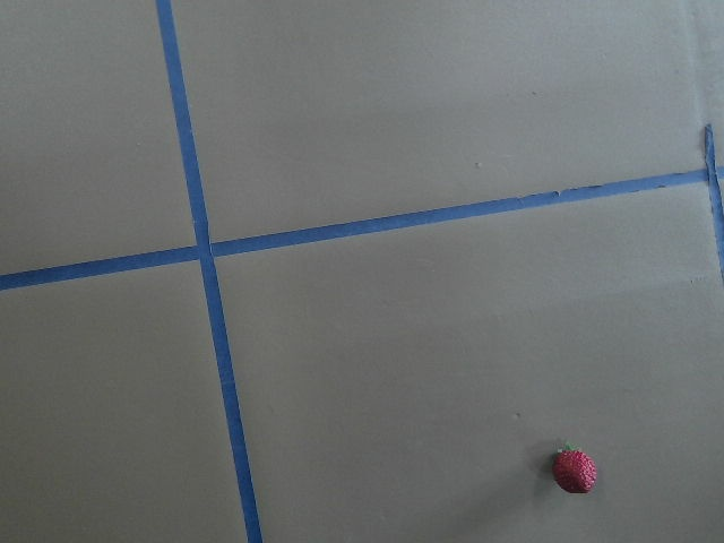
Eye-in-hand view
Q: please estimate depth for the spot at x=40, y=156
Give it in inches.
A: 13.9 in
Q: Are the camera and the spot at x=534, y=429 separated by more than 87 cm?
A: no
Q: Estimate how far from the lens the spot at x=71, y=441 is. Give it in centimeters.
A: 35.6 cm
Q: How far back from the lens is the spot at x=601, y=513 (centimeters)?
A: 40.8 cm
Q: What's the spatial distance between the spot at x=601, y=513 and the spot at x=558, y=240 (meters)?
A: 0.215 m
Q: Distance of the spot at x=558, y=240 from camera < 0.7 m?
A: yes
